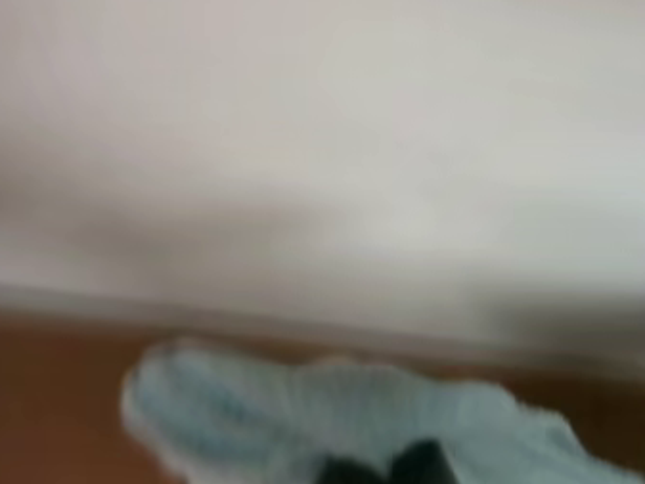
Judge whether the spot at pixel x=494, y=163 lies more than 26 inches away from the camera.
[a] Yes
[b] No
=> b
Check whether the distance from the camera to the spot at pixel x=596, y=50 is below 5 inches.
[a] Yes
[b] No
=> b
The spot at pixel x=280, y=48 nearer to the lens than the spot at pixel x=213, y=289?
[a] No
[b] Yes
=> b
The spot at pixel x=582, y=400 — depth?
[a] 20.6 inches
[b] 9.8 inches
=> a
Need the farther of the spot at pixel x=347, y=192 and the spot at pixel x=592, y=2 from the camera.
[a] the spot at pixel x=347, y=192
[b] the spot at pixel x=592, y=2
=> a
